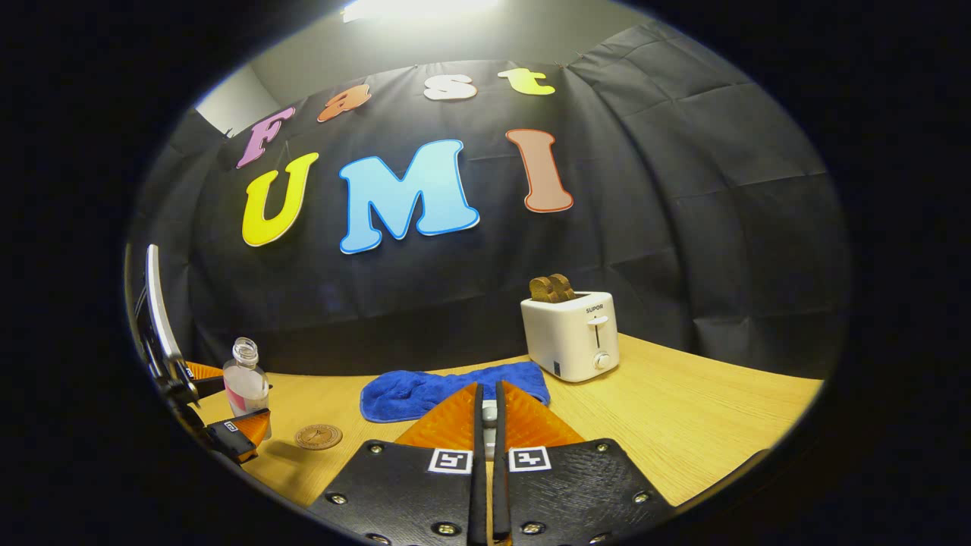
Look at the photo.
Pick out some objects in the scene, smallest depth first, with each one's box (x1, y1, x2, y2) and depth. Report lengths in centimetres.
- blue cloth: [360, 361, 549, 423], 29.2 cm
- white toaster: [520, 291, 620, 382], 29.4 cm
- blue letter M: [339, 140, 479, 254], 49.1 cm
- brown letter I: [506, 129, 573, 212], 53.8 cm

